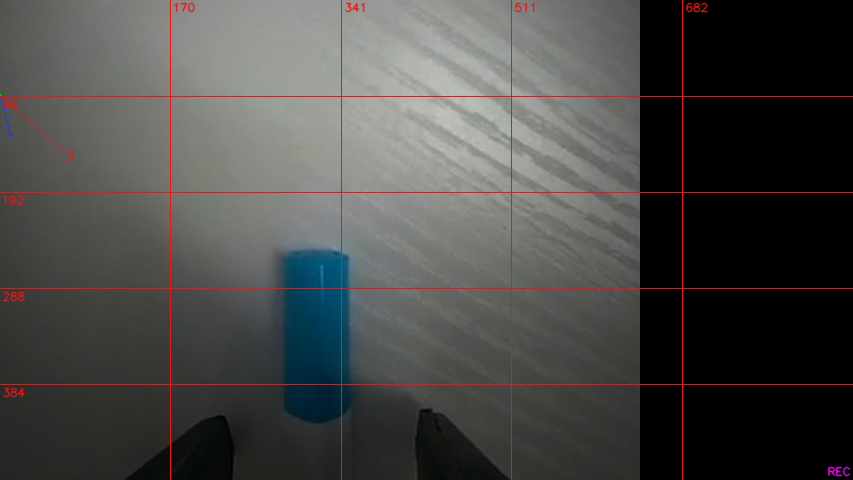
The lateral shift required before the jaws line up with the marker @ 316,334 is 0.1 centimetres to the left.
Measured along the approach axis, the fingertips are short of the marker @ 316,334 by 1.0 centimetres.
